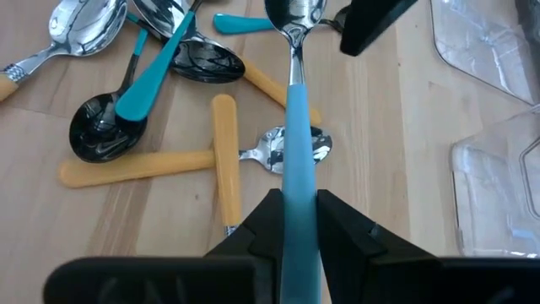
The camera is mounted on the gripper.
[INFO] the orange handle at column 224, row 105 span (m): 0.096
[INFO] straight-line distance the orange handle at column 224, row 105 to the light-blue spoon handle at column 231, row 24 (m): 0.092
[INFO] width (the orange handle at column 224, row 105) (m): 0.016
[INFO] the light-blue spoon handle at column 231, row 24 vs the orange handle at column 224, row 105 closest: orange handle
